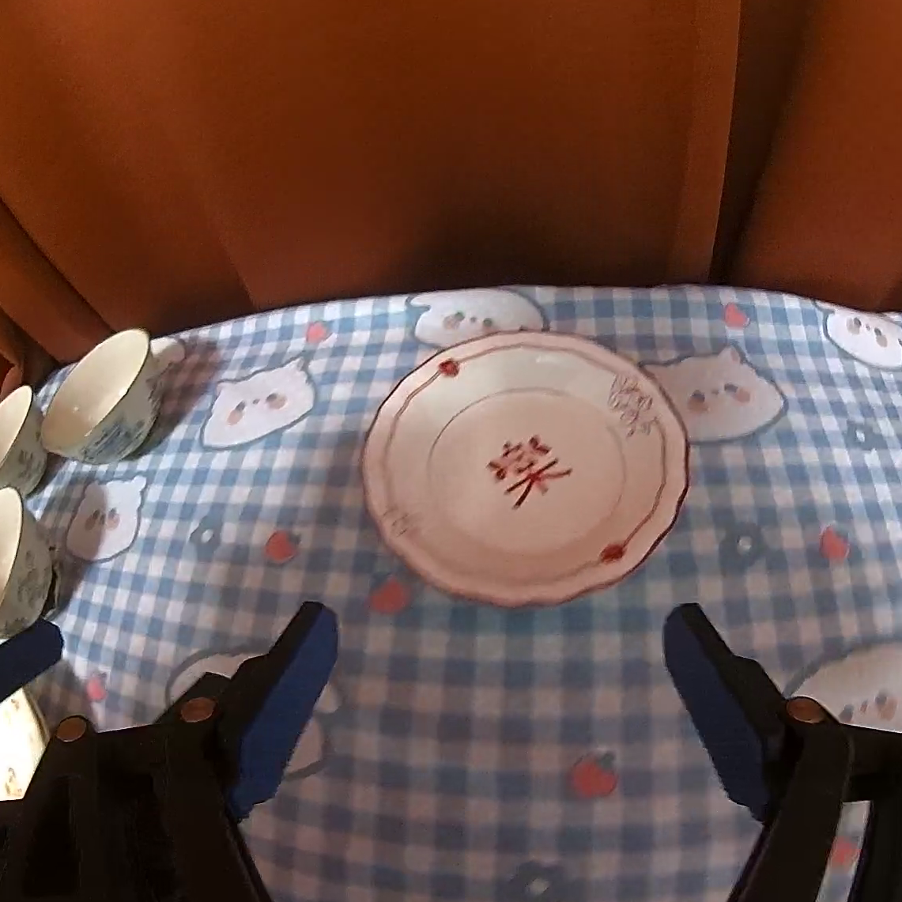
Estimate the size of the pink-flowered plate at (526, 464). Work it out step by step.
Physical size: about 17.0 cm
Opposite edges: (363, 473), (686, 464)
Size in pixels = sqrt((686 - 363)^2 + (473 - 464)^2) = 323 px
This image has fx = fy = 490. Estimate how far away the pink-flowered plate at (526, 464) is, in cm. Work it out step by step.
Distance from the camera = focal length * physical size / size in pixels = 490 * 17.0 / 323 = 25.8 cm
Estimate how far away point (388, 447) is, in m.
0.27
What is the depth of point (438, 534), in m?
0.25
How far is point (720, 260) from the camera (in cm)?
34.0
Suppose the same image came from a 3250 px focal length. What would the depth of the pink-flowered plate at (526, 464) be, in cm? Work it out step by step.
Distance from the camera = focal length * physical size / size in pixels = 3250 * 17.0 / 323 = 171.1 cm
